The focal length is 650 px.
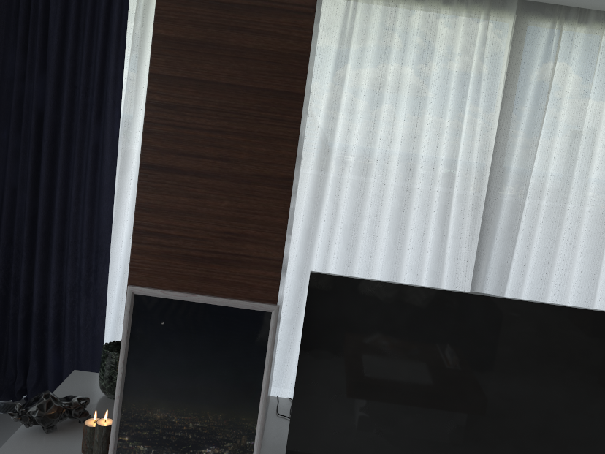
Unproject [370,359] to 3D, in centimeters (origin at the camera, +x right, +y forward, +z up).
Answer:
(24, 233, -47)

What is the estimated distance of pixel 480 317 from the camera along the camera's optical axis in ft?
7.51

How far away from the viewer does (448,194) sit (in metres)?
3.52

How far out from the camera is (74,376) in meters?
3.01

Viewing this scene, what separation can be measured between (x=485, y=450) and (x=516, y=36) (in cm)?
214

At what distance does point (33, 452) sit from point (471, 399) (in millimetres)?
1590

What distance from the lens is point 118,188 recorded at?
356 centimetres

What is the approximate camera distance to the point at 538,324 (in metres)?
2.29

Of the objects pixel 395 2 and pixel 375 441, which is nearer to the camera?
pixel 375 441

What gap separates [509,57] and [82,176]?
7.89 ft

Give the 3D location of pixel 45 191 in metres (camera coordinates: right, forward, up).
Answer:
(-1.39, 3.51, 0.19)

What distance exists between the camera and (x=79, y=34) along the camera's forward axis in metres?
3.41

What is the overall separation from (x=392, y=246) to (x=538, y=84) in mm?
1182

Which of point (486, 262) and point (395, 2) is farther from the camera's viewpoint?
point (486, 262)

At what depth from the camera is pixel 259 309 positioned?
7.02 ft

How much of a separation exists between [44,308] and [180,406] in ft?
6.02

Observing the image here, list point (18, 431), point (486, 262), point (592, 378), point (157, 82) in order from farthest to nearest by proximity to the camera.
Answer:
point (486, 262) > point (18, 431) > point (592, 378) > point (157, 82)

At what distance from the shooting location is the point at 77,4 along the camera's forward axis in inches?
132

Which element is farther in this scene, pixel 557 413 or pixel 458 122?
pixel 458 122

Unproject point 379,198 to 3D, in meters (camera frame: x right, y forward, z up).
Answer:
(0.43, 3.57, 0.16)

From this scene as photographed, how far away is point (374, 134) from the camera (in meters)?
3.49

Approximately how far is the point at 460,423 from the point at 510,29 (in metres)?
2.14

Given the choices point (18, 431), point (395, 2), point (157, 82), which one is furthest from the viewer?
point (395, 2)
